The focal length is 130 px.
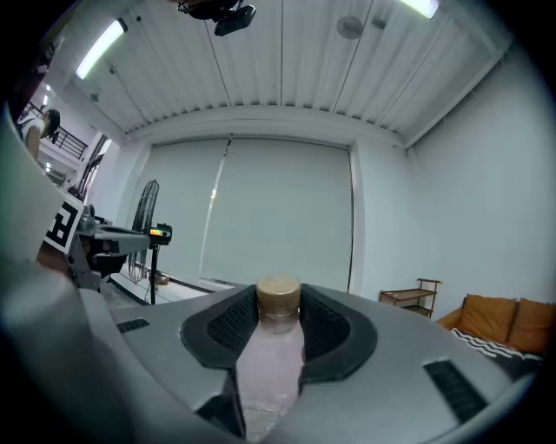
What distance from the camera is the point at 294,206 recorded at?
5.013 ft

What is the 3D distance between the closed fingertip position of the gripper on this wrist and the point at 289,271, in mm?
1383

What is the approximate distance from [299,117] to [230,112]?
967 mm

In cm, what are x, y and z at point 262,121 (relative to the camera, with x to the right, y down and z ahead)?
(-21.7, -134.2, 154.7)

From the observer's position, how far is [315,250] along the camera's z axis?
4.703 feet

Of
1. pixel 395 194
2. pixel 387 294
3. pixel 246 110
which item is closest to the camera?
pixel 387 294

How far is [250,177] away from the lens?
1.596 metres

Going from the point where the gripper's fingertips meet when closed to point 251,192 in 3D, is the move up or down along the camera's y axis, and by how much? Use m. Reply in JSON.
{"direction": "up", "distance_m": 0.379}

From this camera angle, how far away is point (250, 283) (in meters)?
1.348

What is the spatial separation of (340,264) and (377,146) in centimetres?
174.4

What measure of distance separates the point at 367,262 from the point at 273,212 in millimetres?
1171

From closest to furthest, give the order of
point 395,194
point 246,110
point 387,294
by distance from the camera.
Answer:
point 387,294 → point 395,194 → point 246,110

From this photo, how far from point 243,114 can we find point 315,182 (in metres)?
1.361

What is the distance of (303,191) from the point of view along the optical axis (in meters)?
1.570

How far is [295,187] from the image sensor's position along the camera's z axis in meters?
1.576

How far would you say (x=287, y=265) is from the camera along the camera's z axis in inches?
54.89

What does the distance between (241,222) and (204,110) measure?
6.107 feet

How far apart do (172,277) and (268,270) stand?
1290mm

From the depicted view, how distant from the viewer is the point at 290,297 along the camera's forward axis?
0.093 metres

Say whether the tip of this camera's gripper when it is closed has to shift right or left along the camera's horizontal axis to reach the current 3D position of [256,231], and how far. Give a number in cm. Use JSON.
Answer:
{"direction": "left", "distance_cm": 24.0}

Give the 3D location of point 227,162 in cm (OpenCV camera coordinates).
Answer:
(-70.0, -78.1, 164.0)

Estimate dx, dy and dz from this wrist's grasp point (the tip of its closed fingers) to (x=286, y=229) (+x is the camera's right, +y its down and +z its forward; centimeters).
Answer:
(9.3, 5.5, 136.7)

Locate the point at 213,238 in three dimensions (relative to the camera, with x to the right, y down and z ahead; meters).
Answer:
(-0.766, 0.214, 1.441)

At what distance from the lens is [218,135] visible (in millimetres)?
1732

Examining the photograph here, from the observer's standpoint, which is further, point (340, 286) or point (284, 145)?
point (284, 145)

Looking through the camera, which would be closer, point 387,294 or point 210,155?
point 387,294

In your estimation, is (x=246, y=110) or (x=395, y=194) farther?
(x=246, y=110)
